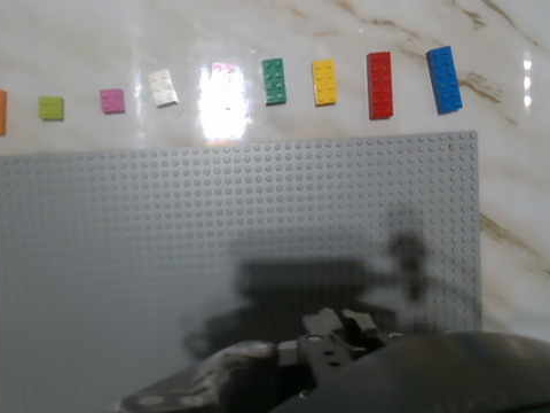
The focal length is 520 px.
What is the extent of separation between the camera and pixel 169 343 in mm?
399

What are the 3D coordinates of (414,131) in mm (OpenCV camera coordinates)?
(108, -59, 413)

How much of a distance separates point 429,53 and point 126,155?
0.244 m

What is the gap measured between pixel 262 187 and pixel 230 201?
0.089 feet

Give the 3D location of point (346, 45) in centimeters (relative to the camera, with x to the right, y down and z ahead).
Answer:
(5.5, -12.4, 40.5)

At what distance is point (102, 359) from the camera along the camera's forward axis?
0.395 metres

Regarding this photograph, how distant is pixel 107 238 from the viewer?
1.292 feet

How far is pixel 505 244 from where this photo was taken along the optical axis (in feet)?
1.386

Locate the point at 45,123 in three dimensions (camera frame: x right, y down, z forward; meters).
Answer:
(-0.174, -0.063, 0.387)

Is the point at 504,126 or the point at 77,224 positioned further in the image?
the point at 504,126

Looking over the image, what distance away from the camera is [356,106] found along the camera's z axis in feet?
1.338

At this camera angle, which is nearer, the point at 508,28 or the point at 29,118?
the point at 29,118

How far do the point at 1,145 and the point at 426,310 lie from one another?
13.84 inches

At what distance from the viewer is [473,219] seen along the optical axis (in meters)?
0.415

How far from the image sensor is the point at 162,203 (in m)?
0.396

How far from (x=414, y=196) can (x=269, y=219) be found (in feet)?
0.375

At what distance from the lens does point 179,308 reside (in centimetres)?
39.9

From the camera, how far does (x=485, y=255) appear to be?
421mm

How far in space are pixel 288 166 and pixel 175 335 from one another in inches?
6.20

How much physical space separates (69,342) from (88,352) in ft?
0.056
